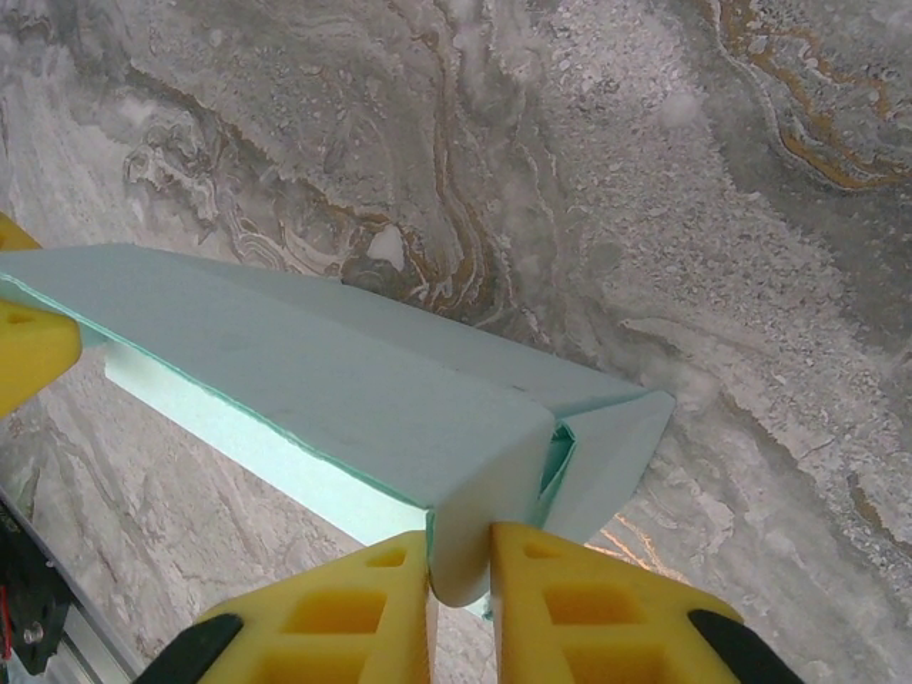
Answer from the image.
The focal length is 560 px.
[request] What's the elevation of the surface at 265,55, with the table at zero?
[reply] Around 0.0 cm.
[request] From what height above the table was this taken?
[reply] Around 19.8 cm.
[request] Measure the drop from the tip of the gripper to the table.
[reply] Around 11.6 cm.
